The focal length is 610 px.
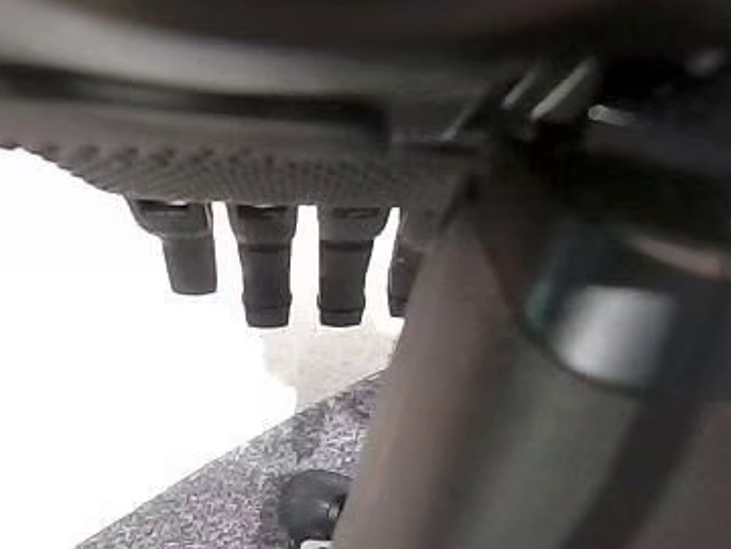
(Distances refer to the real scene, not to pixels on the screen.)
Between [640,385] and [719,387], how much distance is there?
0.010 metres

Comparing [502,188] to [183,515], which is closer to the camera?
[502,188]

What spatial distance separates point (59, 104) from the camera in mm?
70

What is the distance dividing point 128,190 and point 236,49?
3.6 centimetres

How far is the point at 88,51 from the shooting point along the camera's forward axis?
6.5 centimetres

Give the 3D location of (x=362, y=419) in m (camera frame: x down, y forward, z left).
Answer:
(0.120, 0.503, 0.003)

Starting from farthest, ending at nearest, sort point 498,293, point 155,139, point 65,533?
point 65,533 → point 498,293 → point 155,139

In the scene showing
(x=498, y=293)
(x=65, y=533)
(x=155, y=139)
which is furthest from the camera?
(x=65, y=533)

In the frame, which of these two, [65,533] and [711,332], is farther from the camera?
[65,533]

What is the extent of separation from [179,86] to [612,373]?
0.067 meters

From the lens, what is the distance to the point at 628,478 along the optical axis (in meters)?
0.092

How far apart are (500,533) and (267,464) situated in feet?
1.375

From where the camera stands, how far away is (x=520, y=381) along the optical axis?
0.093 m

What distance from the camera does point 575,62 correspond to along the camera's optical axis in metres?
0.081

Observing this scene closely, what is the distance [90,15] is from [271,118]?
0.069 ft

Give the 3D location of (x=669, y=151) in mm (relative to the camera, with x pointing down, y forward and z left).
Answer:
(-16, 90, -39)

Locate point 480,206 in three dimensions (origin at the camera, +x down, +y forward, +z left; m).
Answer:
(-0.010, 0.099, -0.017)

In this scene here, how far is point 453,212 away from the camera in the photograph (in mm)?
102

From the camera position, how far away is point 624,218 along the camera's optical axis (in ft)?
0.292

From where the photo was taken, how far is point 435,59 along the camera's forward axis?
73 millimetres

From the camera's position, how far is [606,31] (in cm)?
7.9

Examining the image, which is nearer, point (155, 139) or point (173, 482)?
point (155, 139)

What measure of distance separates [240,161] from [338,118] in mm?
14
